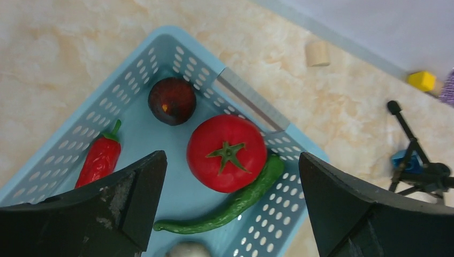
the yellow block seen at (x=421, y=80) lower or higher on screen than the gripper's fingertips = higher
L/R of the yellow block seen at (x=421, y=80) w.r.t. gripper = right
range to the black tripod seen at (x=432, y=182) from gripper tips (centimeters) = 30
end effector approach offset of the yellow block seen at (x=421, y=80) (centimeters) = 23
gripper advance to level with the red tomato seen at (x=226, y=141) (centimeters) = 5
